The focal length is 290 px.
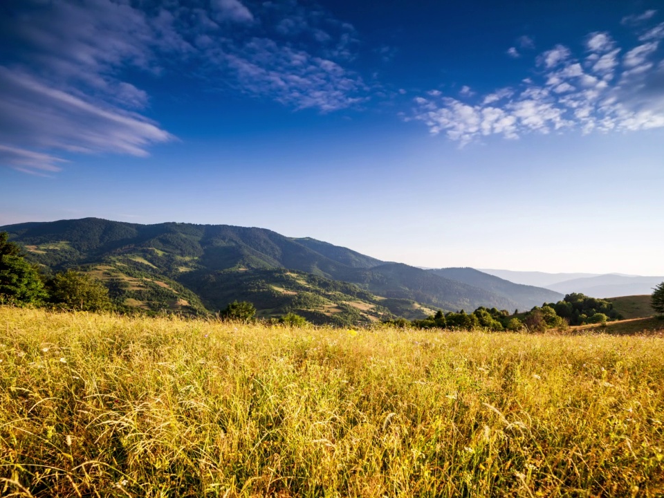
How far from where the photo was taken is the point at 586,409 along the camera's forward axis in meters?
3.32

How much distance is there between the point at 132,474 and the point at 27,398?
6.61 feet

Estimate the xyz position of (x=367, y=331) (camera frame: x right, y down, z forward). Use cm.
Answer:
(111, 253, 858)

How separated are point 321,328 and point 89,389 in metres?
6.01

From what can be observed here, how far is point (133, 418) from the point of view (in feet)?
8.42

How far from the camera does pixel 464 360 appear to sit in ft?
15.6

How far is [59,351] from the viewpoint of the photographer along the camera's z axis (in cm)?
424

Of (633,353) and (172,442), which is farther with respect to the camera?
(633,353)

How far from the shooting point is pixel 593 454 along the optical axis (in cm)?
245

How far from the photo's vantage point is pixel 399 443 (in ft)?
8.00

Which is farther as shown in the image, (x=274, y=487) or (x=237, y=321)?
(x=237, y=321)

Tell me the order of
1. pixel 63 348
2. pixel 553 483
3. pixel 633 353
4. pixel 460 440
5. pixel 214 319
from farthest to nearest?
1. pixel 214 319
2. pixel 633 353
3. pixel 63 348
4. pixel 460 440
5. pixel 553 483

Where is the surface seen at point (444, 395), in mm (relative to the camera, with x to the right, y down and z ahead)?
(1367, 1788, 3407)

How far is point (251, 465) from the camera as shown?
2.31 m

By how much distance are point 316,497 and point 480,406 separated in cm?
215

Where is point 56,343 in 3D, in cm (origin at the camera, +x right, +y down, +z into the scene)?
(-422, 148, 456)

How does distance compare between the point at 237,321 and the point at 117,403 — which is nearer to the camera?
the point at 117,403

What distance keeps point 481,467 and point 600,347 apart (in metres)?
6.23

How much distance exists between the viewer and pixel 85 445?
2.53 meters

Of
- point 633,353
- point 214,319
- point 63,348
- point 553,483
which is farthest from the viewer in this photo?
point 214,319

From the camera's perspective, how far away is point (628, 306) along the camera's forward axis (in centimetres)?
4535

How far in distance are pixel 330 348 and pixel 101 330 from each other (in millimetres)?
4438

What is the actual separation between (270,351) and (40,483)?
9.80 ft
